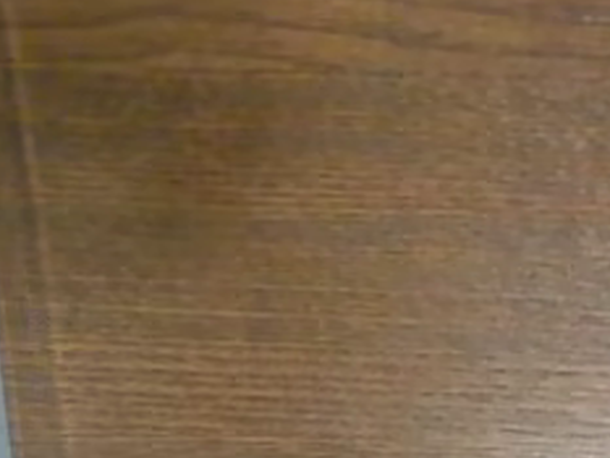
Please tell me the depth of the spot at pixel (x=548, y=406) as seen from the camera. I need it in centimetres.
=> Close to 16.9 centimetres.
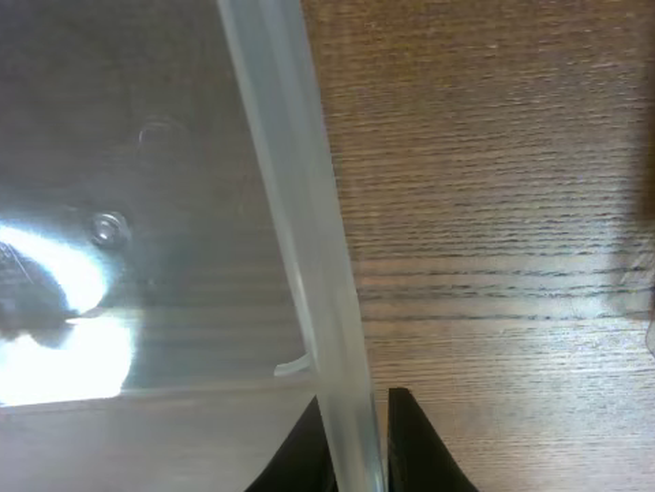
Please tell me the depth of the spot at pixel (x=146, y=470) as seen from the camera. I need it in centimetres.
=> Close to 23.2 centimetres.
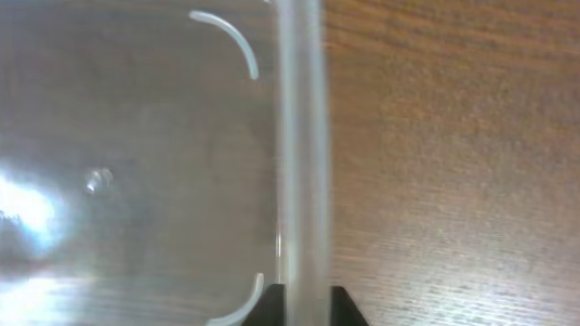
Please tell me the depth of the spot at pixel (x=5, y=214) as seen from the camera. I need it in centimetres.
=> Close to 17.4 centimetres.
